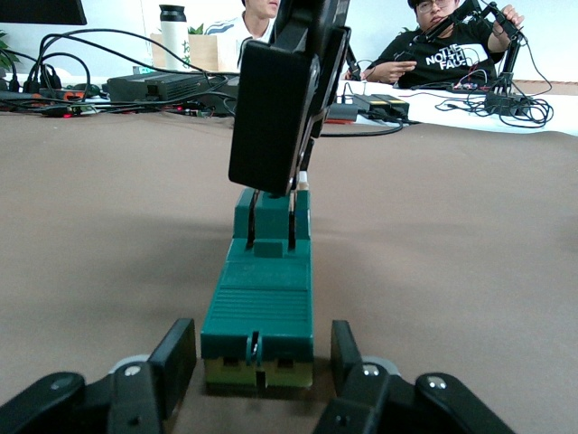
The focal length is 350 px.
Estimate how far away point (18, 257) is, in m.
0.223
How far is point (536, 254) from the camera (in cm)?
24.1
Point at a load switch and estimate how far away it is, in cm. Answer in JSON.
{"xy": [261, 298], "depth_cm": 14.9}
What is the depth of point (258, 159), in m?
0.156
